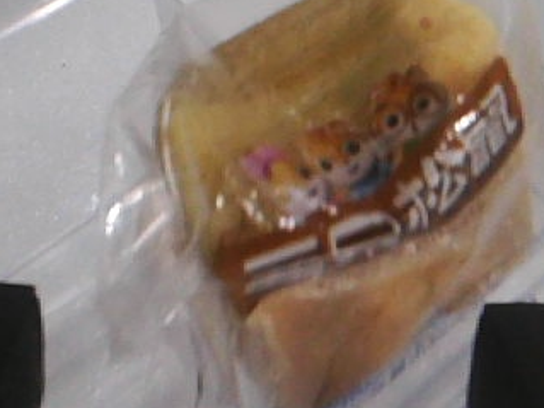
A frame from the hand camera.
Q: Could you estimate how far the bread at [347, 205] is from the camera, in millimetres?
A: about 189 millimetres
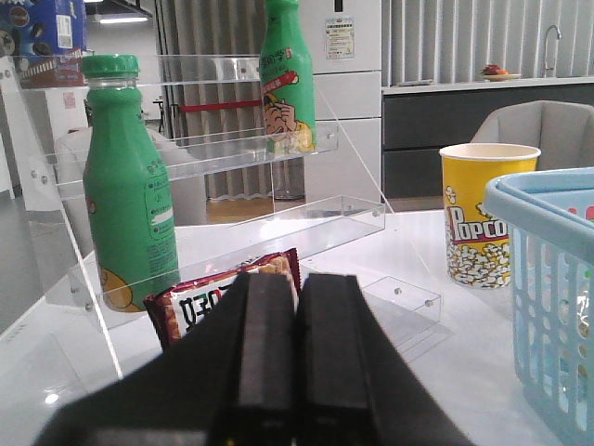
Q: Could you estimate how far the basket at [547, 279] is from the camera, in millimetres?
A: about 340 millimetres
